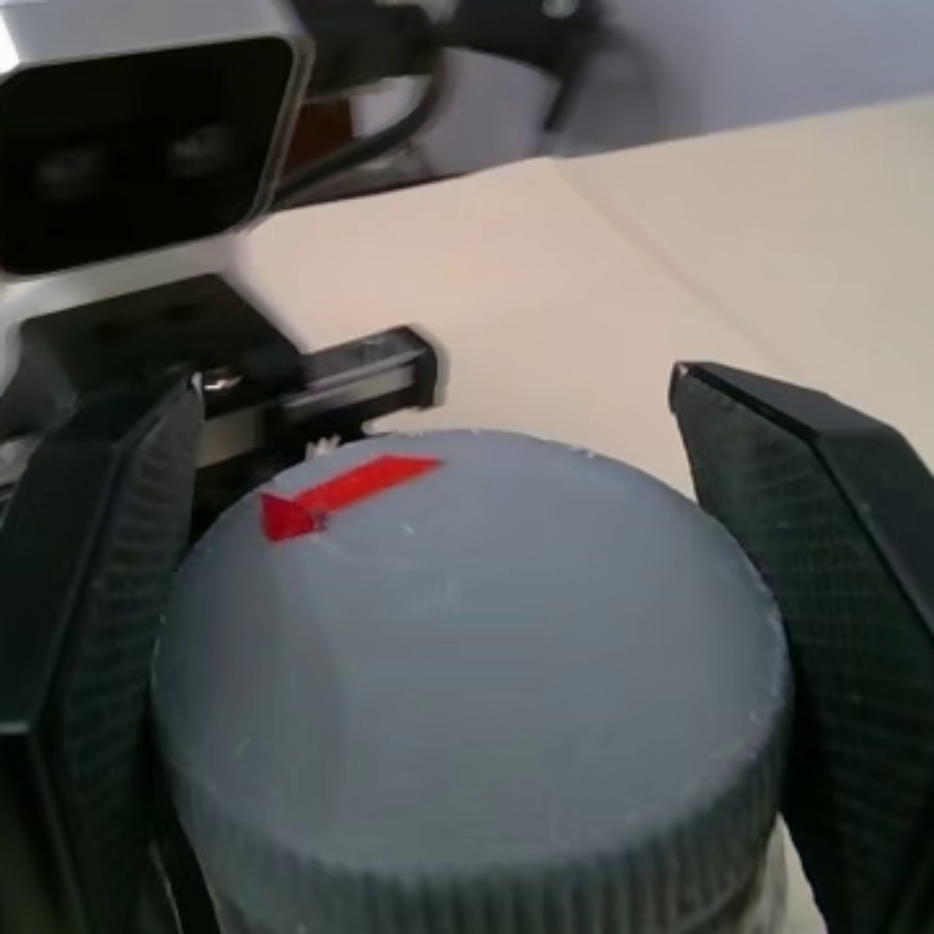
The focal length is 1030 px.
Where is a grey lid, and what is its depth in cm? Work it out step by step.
Pixel: (469, 658)
Edge pixels: (151, 686), (790, 686)
Apparent span = 790 - 151 = 639 px
Actual span: about 4.5 cm
Depth = focal length * actual span / apparent span = 1030 * 4.5 / 639 = 7.3 cm
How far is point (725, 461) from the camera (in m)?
0.092
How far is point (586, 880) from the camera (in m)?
0.060
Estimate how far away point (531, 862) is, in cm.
6.0
